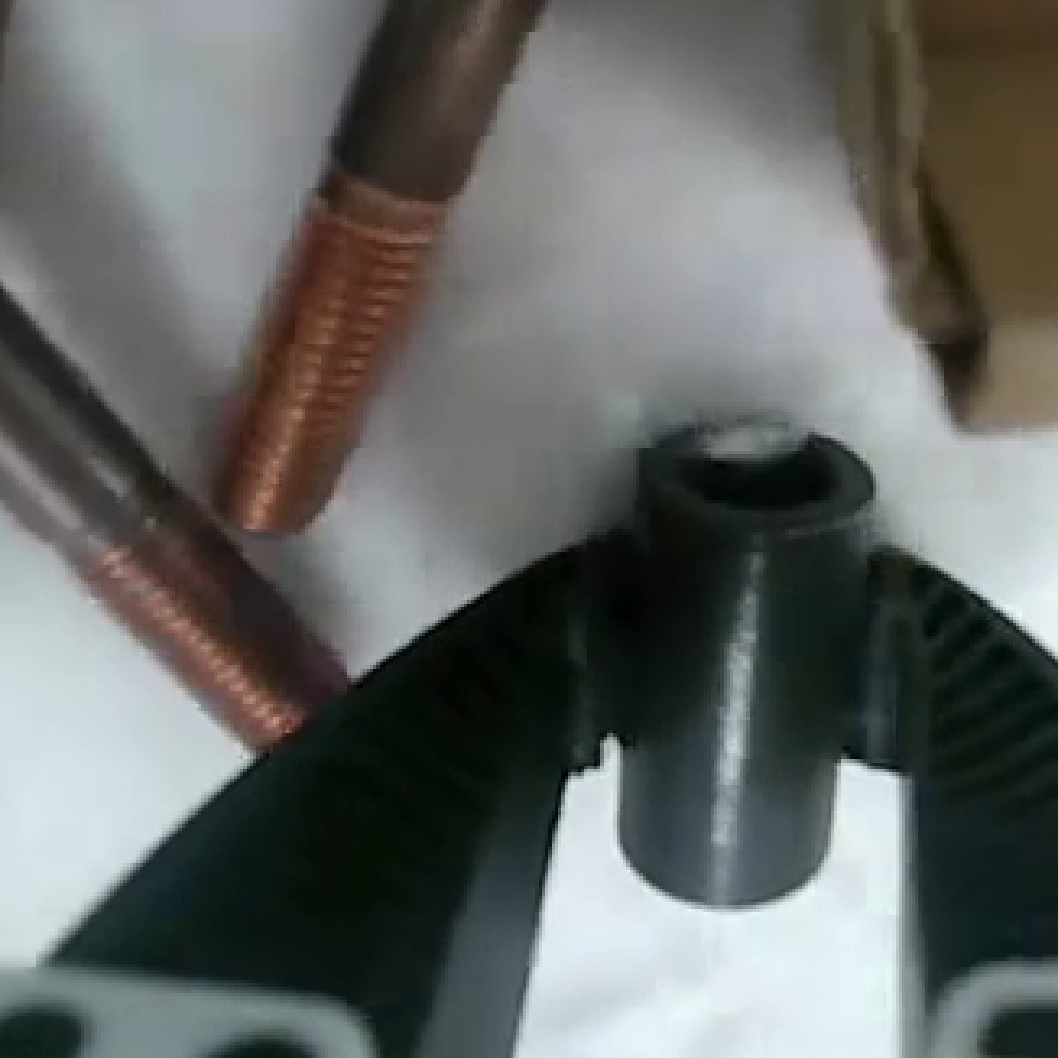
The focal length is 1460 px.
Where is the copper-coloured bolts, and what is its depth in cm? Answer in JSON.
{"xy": [455, 53], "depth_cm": 9.9}
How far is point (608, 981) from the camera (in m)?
0.15
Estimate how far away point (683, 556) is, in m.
0.11
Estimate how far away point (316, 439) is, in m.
0.11
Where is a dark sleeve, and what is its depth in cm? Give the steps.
Location: (735, 751)
Edge pixels: (748, 430), (748, 907)
Apparent size = 907 − 430 = 477 px
Real size ≈ 3.9 cm
Distance = focal length × real size ÷ apparent size = 1460 × 3.9 ÷ 477 = 11.9 cm
